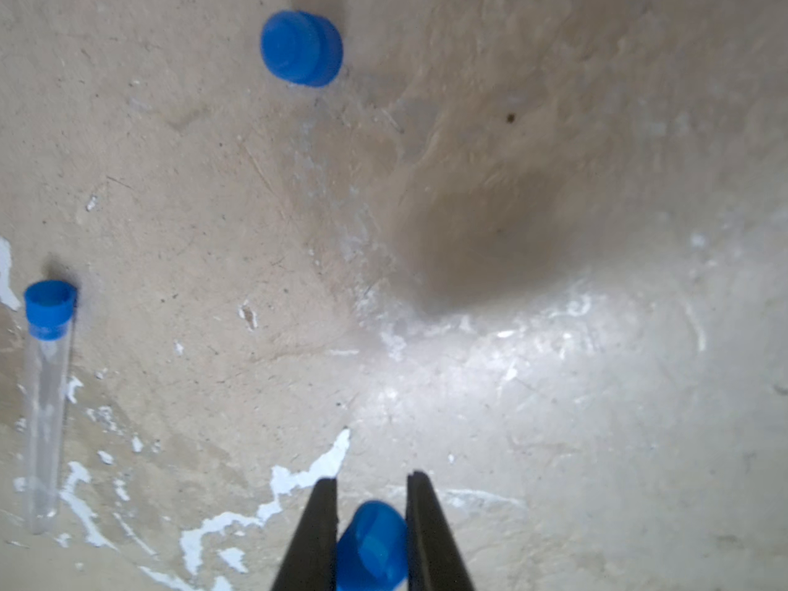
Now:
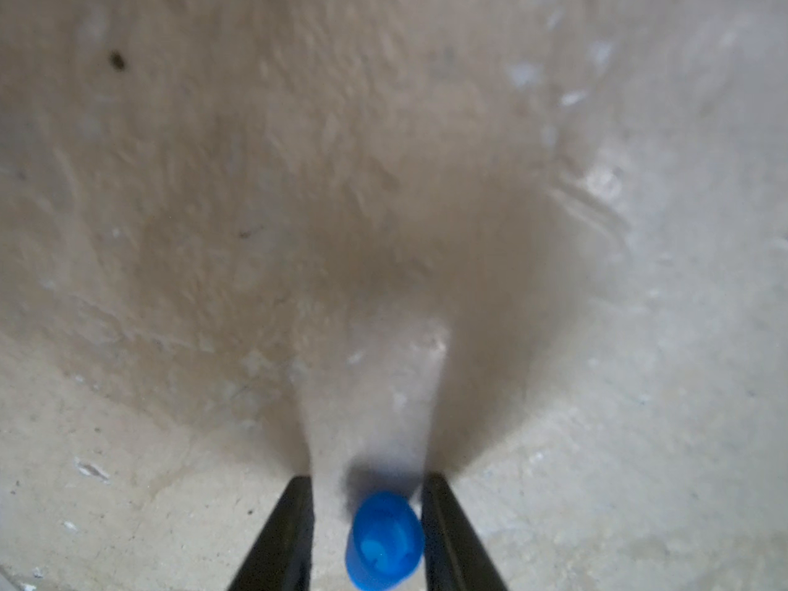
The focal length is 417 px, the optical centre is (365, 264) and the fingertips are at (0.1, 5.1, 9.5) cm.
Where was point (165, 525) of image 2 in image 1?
[260, 384]
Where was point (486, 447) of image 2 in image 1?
[540, 433]
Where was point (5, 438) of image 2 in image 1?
[207, 260]
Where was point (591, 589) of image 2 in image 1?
[533, 581]
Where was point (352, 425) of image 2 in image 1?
[466, 375]
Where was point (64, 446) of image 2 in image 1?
[247, 288]
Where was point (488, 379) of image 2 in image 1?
[573, 389]
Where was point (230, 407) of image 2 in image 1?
[395, 323]
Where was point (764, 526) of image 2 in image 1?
[672, 575]
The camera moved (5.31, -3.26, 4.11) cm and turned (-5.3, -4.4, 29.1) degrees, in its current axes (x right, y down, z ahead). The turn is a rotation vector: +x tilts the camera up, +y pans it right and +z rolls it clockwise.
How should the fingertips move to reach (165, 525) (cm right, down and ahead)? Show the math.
In image 1: (260, 384)
Lens distortion: small
Corrected for the turn = (260, 384) rotated by (5.3, 4.4, -29.1) degrees = (354, 370)
Shift in x = 354 − 165 = 189 px
Pixels from centre = 354 − 365 = -11 px
Depth = (focal length × move right − pixels from centre × move ahead) ÷ shift = (417 × 5.31 − (-11) × 4.11) ÷ 189 = (2214.27 − (-45.21)) ÷ 189 = 2259.48 ÷ 189 = 12.0 cm
Right of the camera ≈ -5.8 cm
Down from the camera ≈ 7.0 cm
Offset = (right, down, depth) − fingertips = (-5.8, 7.0, 12.0) − (0.1, 5.1, 9.5) = (-5.9, 1.9, 2.5) cm
Between the fingers? no
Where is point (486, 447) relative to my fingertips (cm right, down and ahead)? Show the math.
In image 1: (540, 433)
Lens distortion: small
Corrected for the turn = (540, 433) rotated by (5.3, 4.4, -29.1) degrees = (626, 282)
Shift in y = 282 − 447 = -165 px
Pixels from centre = 282 − 264 = 18 px
Depth = (focal length × move down − pixels from centre × move ahead) ÷ shift = (417 × (-3.26) − 18 × 4.11) ÷ (-165) = (-1359.42 − 73.98) ÷ (-165) = -1433.4 ÷ (-165) = 8.7 cm
Right of the camera ≈ 2.5 cm
Down from the camera ≈ 3.6 cm
Offset = (right, down, depth) − fingertips = (2.5, 3.6, 8.7) − (0.1, 5.1, 9.5) = (2.4, -1.5, -0.8) cm
Between the fingers? maybe
